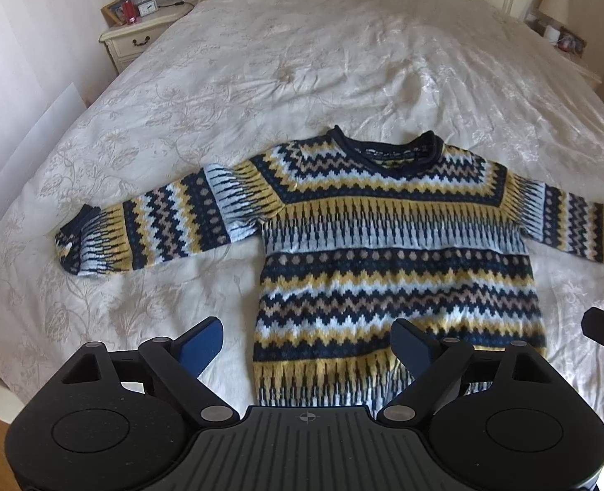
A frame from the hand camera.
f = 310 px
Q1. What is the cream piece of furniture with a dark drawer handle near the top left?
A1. It is a nightstand with a drawer.

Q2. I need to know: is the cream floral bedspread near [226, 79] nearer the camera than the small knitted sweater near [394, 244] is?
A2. Nope.

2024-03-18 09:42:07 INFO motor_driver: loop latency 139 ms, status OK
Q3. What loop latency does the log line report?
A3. 139 ms

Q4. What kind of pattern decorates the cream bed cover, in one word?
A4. Floral

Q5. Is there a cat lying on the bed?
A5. No, there isn't a cat.

